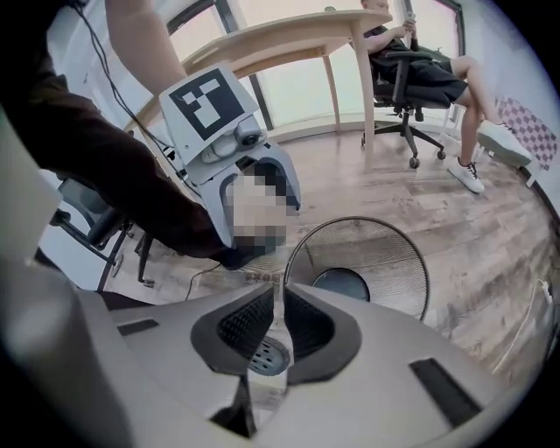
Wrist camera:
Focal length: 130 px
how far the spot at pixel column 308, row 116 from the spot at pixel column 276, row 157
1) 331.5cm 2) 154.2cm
2)

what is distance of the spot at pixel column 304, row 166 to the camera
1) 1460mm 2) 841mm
2)

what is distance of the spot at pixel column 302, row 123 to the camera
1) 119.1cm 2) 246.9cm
1)

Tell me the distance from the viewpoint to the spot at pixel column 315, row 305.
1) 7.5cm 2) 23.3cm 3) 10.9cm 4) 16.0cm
1)

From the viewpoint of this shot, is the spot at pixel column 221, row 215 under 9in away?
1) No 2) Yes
2)

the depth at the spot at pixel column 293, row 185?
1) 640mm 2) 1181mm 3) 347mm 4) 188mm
4)

